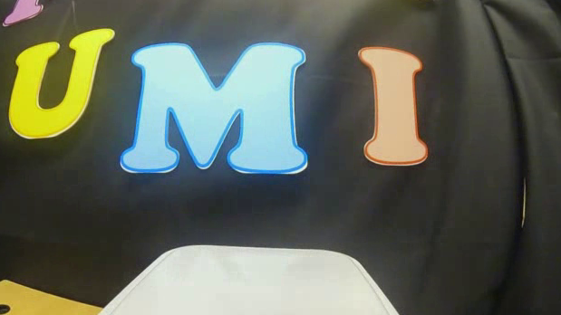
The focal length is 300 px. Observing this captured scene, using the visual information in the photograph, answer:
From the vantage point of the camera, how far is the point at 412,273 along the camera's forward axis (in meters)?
0.624

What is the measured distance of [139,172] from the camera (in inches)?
22.99

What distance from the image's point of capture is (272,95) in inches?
24.74

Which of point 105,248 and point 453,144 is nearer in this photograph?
point 105,248

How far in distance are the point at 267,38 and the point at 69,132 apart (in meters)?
0.555

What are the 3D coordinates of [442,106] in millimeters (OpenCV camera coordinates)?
(429, -170, 681)

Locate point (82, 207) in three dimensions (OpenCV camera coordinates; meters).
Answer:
(-0.481, 0.119, 0.576)

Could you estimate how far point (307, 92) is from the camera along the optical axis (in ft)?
2.116

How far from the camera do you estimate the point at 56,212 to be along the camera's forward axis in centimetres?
56.6

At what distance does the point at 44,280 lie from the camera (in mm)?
532

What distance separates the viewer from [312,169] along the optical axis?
625mm

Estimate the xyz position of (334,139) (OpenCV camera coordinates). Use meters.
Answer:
(0.121, -0.046, 0.639)

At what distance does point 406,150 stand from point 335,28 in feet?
1.290

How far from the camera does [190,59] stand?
619 millimetres

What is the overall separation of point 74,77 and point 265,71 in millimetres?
502

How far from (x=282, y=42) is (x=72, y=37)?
601mm

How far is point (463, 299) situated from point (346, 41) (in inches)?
34.74

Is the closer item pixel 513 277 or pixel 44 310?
pixel 44 310

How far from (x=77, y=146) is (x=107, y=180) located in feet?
0.447

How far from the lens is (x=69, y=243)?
0.562m
